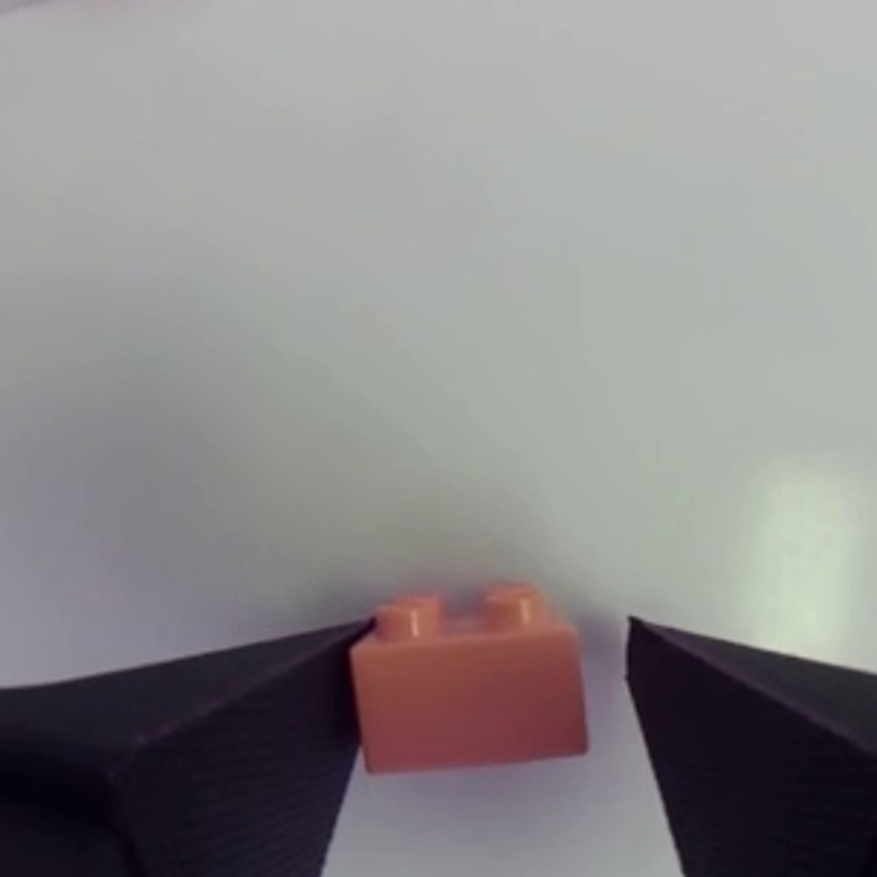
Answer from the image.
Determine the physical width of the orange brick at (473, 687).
The orange brick at (473, 687) is roughly 3.6cm across.
